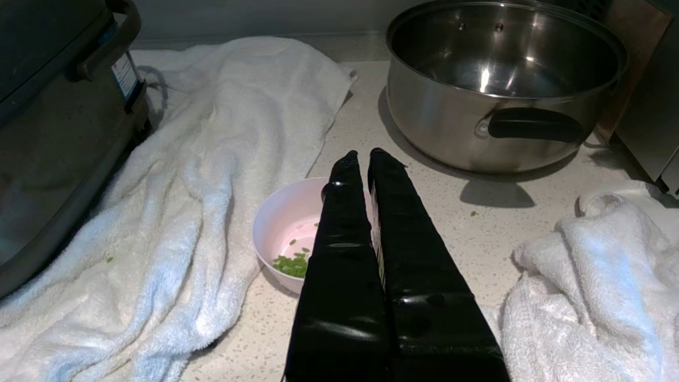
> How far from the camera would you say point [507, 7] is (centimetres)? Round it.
approximately 46 centimeters
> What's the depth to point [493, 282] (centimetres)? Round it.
approximately 34 centimeters
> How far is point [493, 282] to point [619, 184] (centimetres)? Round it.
approximately 18 centimeters
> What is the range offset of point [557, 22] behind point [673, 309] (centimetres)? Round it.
approximately 17 centimeters
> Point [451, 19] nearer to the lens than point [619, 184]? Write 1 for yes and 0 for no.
0
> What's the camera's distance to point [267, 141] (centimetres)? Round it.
approximately 44 centimeters
